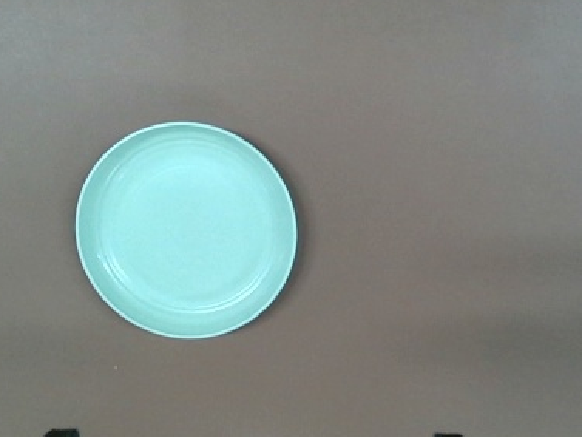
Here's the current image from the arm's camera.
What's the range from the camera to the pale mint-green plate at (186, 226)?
The camera sees the pale mint-green plate at (186, 226) at a depth of 55 centimeters.
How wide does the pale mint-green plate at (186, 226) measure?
The estimated width of the pale mint-green plate at (186, 226) is 20 centimeters.
